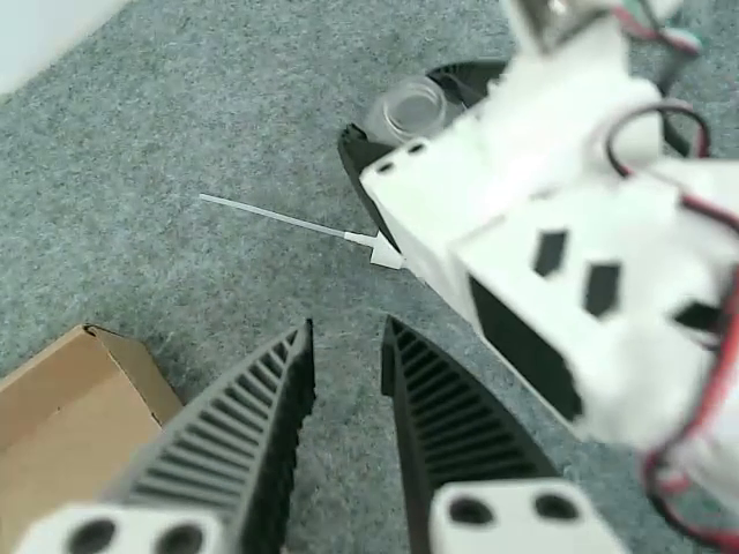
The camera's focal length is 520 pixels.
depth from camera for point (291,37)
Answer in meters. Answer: 0.358 meters
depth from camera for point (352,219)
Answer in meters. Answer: 0.311 meters
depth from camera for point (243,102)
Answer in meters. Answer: 0.342 meters
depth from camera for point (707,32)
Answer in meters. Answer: 0.344 meters
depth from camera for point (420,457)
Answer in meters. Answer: 0.089 meters
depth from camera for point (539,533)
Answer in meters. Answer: 0.070 meters
